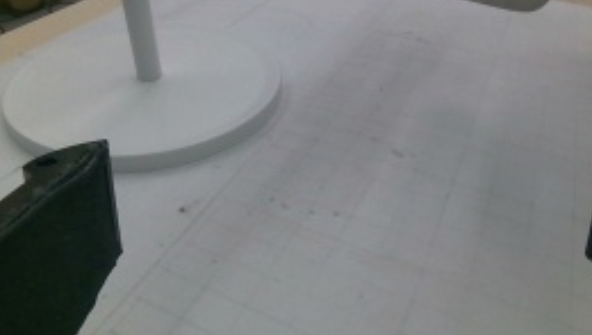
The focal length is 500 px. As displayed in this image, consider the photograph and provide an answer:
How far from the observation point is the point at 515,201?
0.302 meters

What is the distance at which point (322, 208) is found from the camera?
11.57 inches

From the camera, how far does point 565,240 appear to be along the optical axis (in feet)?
0.912

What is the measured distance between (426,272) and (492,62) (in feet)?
0.868

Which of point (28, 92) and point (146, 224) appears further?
point (28, 92)

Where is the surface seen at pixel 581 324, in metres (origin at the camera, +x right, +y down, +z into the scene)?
(0.136, 0.075, 0.237)

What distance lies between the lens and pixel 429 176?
1.043ft

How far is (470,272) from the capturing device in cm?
26.0

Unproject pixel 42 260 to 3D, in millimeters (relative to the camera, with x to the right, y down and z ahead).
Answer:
(-35, 13, 70)

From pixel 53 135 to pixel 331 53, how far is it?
9.59 inches

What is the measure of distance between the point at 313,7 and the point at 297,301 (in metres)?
0.376

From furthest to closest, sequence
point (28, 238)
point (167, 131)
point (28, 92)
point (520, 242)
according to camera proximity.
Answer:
1. point (28, 92)
2. point (167, 131)
3. point (520, 242)
4. point (28, 238)

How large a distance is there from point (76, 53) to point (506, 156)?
0.350 metres

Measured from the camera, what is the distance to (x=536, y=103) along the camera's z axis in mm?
391

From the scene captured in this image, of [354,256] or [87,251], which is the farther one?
[354,256]

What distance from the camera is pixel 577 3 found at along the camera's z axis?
0.579m

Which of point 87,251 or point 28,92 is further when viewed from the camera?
point 28,92

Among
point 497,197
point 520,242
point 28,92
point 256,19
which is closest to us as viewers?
point 520,242

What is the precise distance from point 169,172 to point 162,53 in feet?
0.481

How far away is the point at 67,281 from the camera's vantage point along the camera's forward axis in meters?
0.076

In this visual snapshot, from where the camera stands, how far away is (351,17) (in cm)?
51.7

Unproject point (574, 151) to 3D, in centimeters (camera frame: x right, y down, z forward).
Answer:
(19.7, -1.1, 34.4)

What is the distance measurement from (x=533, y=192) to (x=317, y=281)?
0.155 meters
